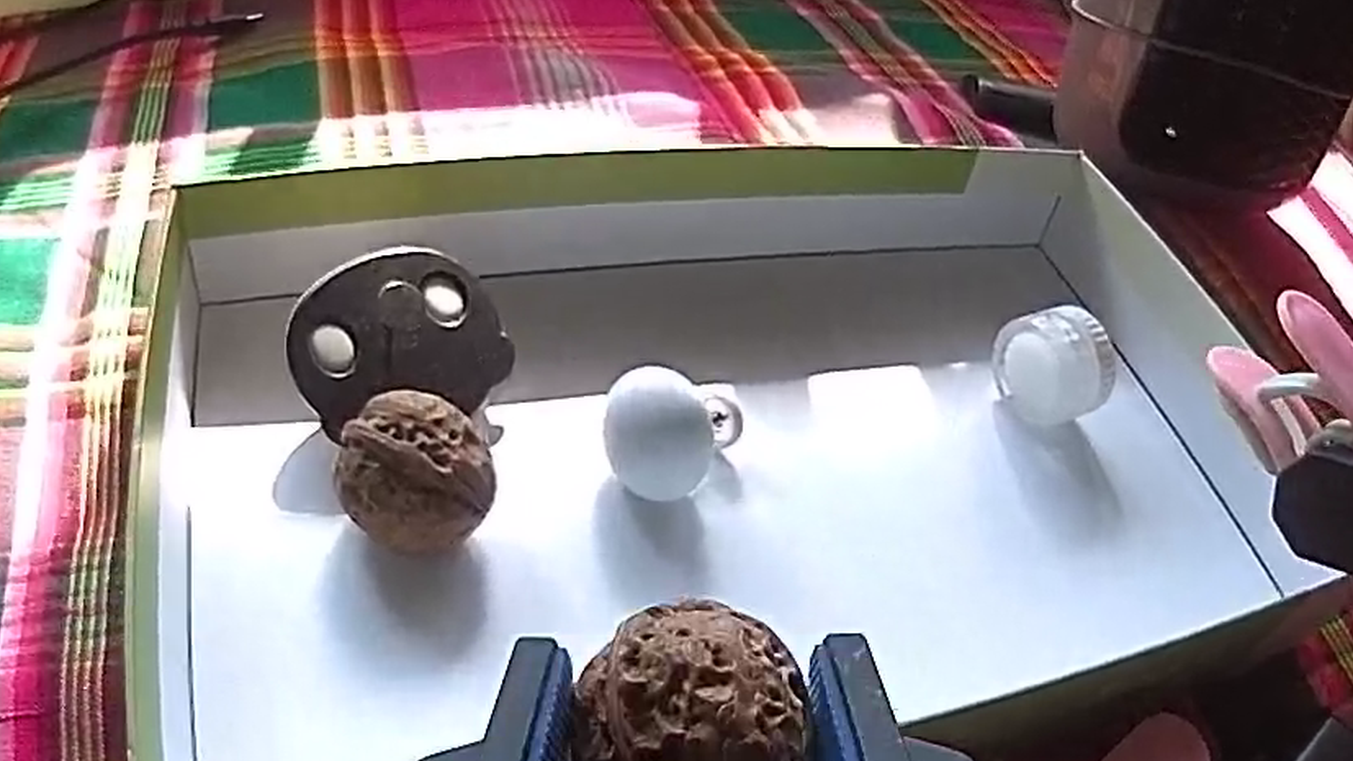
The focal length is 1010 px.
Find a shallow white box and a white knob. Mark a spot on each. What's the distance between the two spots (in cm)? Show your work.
Shallow white box: pixel (1180, 344), depth ≈ 24.2 cm
White knob: pixel (661, 432), depth ≈ 19.2 cm
Gap across the image ≈ 13.6 cm
Depth gap = 24.2 − 19.2 = 5.0 cm
Distance = √(gap across the image² + depth gap²) = √(13.6² + 5.0²) = 14.5 cm
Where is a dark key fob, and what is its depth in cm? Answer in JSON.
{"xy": [396, 331], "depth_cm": 19.7}
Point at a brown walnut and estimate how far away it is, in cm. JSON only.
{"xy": [689, 730], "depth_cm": 10.3}
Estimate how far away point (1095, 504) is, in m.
0.225
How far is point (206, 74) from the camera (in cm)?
29.3
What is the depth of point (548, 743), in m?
0.098
